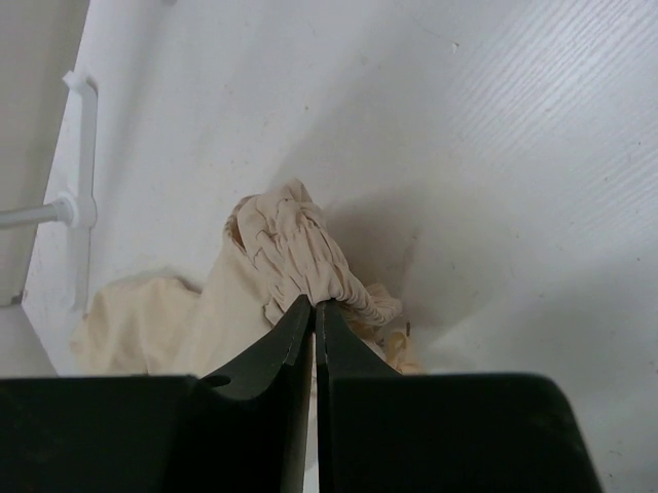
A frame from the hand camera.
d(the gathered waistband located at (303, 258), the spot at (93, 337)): 21 inches
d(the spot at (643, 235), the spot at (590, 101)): 3 inches
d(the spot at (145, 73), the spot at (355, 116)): 11 inches
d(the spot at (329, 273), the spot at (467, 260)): 6 inches
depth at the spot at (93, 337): 22 inches
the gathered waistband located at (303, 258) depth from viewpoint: 6 inches
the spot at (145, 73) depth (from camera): 17 inches
